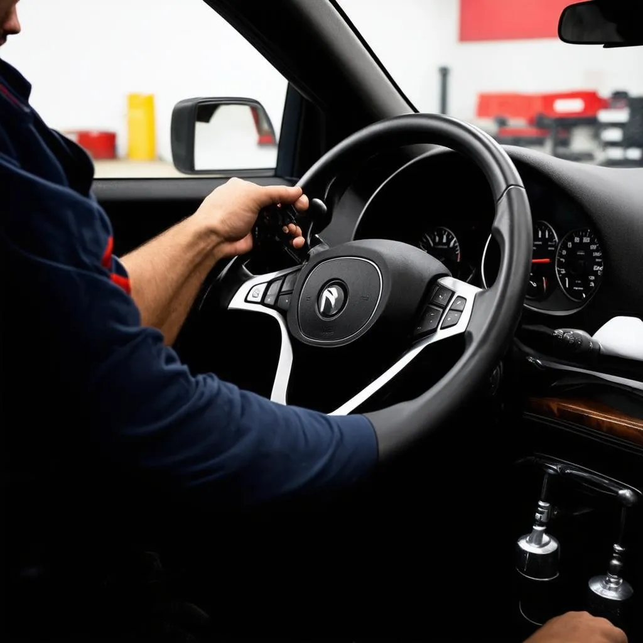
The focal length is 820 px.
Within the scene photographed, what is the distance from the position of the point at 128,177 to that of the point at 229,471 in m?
1.43

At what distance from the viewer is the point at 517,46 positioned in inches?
586

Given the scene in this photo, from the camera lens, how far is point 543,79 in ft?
53.2

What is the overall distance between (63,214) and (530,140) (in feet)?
41.3

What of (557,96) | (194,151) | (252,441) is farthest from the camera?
(557,96)

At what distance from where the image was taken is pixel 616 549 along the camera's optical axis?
134cm

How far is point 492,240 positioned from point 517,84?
15.2 metres

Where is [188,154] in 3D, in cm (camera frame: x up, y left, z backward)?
(43, 34, -211)

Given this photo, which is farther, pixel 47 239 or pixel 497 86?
pixel 497 86

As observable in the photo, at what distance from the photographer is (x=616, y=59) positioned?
15180mm

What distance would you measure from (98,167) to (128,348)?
144 cm

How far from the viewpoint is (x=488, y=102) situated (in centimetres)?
1530

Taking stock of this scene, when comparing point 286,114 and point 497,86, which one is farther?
point 497,86

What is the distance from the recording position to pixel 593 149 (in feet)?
37.4

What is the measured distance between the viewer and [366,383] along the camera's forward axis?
1196 millimetres

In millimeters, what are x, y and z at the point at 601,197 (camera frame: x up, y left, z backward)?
(223, -505, -1469)

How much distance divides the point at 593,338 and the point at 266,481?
794 mm

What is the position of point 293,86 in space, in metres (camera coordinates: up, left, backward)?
(0.58, 0.07, -2.03)

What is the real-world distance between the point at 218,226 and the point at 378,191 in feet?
1.45

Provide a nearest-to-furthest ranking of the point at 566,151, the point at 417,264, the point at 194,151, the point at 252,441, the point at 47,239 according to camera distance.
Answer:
the point at 47,239 → the point at 252,441 → the point at 417,264 → the point at 194,151 → the point at 566,151

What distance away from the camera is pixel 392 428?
37.0 inches

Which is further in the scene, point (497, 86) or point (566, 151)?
point (497, 86)

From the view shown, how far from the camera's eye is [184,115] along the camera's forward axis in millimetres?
2086
